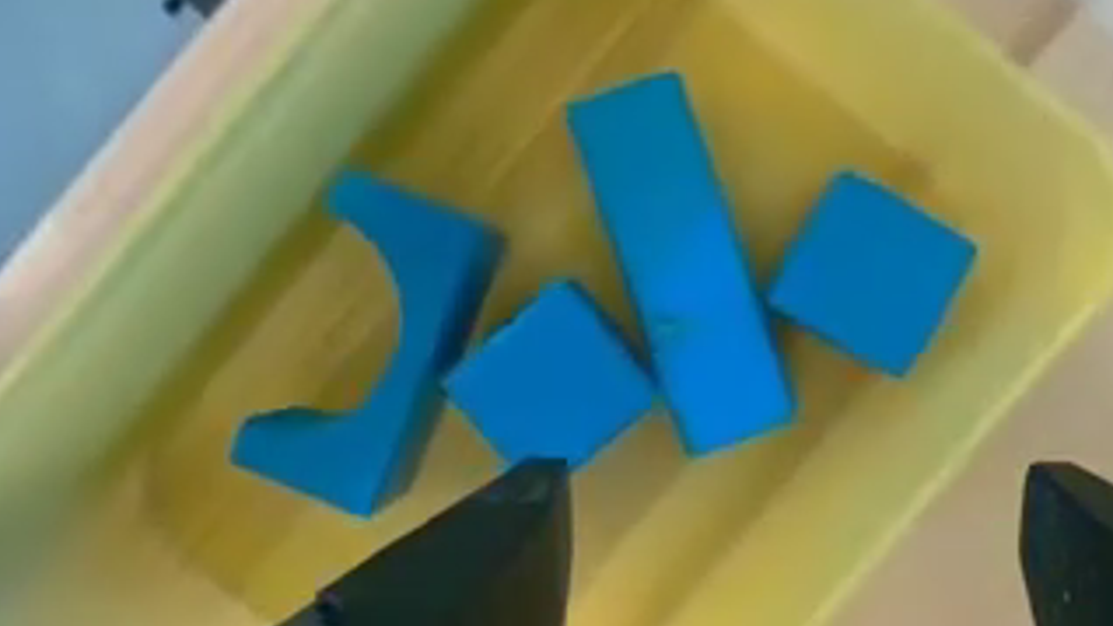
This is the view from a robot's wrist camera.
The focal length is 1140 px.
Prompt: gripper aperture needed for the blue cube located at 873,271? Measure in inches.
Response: 1.2

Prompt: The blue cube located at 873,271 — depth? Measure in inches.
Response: 8.4

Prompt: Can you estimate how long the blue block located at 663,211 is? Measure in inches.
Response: 2.9

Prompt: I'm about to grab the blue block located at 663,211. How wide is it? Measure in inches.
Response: 0.9

